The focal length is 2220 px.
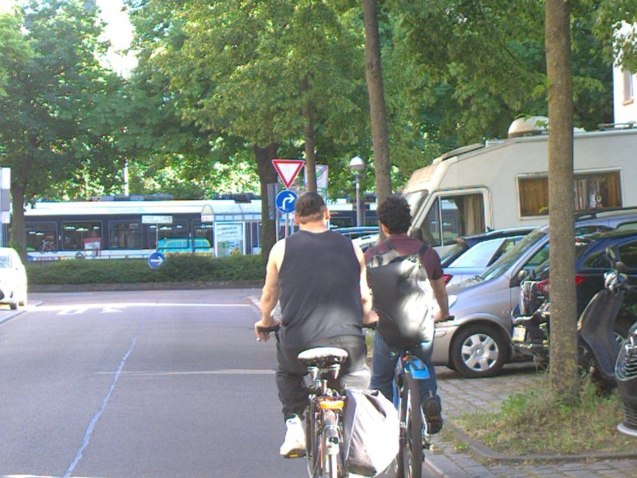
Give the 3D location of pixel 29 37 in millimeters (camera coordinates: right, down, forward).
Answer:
(-8620, -5987, 65835)

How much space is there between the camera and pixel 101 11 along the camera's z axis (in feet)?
255

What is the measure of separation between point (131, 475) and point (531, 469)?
258 cm

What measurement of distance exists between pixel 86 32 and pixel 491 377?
52.5 m

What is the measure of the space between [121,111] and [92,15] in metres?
4.01

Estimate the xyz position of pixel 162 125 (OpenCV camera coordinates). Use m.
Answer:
(-5.07, -3.67, 72.02)

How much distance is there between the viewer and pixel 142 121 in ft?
238

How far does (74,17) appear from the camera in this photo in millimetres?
74108

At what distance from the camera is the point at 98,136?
7394 centimetres

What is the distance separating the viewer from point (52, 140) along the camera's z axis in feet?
248

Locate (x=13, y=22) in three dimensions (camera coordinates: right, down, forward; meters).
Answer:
(-9.15, -6.45, 66.34)

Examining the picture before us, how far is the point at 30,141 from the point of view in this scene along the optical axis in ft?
244

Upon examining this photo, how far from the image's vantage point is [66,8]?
248ft

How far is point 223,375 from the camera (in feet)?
86.9

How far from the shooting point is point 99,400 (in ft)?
71.2
